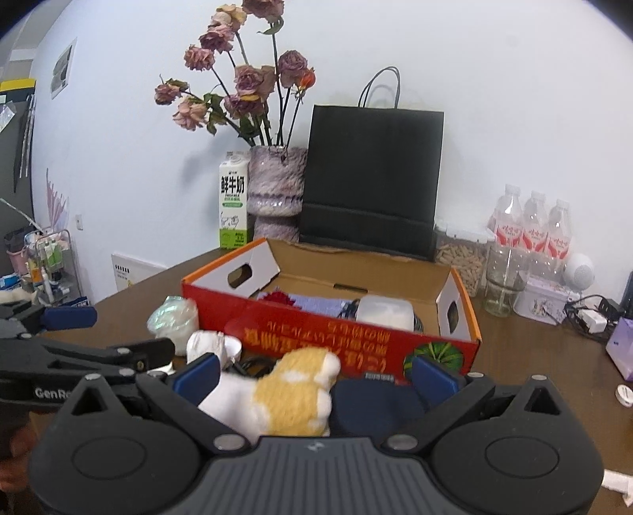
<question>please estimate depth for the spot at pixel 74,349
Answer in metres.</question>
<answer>~0.109 m.</answer>
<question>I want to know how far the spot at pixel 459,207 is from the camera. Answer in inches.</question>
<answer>~22.1 in.</answer>
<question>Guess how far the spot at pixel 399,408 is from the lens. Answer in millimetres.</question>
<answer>~204 mm.</answer>
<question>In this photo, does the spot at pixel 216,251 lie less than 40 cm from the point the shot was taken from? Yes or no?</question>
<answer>No.</answer>
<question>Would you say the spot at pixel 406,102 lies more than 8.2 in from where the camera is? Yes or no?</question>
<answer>Yes.</answer>
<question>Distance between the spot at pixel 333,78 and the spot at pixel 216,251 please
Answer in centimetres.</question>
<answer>~49.7 cm.</answer>
